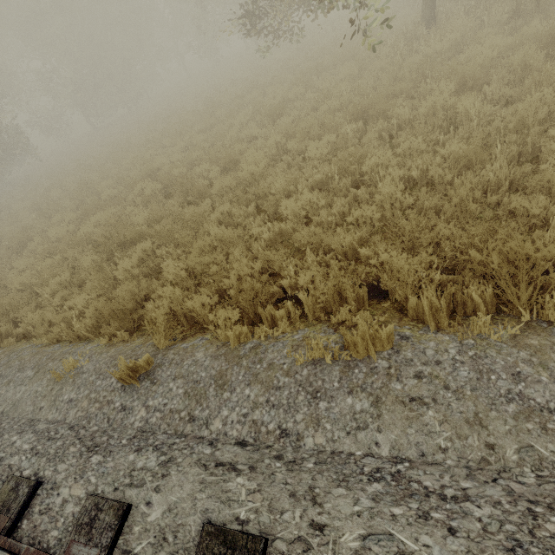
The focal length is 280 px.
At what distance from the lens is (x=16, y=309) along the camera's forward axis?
6473mm

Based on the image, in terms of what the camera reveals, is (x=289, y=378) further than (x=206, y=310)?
No

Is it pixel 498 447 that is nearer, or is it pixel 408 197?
pixel 498 447

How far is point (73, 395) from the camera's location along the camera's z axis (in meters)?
3.62

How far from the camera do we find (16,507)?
8.46ft

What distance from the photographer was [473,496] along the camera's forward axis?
1.65m

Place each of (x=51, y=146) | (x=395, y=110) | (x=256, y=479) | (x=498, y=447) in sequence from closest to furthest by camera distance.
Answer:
(x=498, y=447)
(x=256, y=479)
(x=395, y=110)
(x=51, y=146)

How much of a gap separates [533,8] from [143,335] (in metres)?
12.0

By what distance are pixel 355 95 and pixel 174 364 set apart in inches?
345

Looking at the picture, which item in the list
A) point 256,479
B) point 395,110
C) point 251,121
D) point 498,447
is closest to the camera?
point 498,447

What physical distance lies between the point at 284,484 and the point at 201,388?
1.34 meters

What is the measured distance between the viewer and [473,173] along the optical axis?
4172 millimetres

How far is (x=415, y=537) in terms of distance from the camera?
1.58 meters

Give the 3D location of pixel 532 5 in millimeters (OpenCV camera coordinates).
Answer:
(6500, -6919, 7062)

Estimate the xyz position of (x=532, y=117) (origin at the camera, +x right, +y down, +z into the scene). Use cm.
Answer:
(382, -240, 416)

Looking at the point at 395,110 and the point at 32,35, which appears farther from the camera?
the point at 32,35

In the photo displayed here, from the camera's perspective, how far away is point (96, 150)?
823 inches

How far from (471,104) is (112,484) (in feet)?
23.4

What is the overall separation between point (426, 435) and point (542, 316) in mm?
1547

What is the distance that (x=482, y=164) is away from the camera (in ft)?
13.5

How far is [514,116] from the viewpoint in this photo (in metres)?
4.21

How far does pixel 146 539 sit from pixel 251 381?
1375 mm
